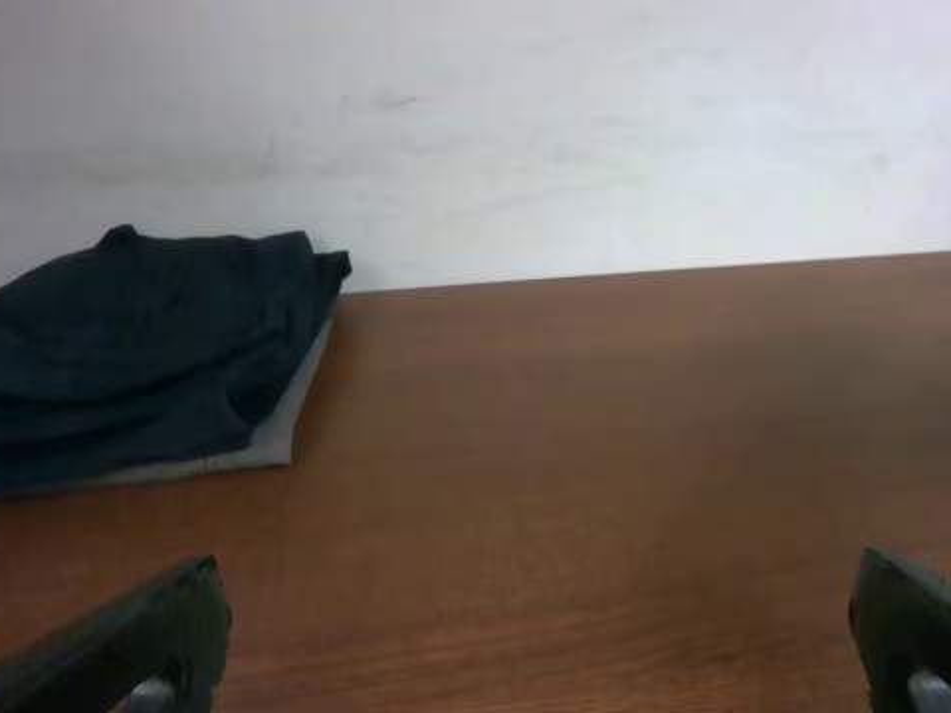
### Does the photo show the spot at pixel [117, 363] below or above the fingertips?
The spot at pixel [117, 363] appears above the fingertips in the photo.

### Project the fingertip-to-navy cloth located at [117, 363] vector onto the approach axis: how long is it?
In the gripper's forward direction, the gap from the tips to the navy cloth measures 30.6 cm.

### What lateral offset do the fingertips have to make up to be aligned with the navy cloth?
Seen from the wrist camera, the navy cloth is offset from the fingertips by 28.3 cm to the left.

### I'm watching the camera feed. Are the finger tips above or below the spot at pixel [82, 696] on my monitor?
In the image, the finger tips are above the spot at pixel [82, 696].

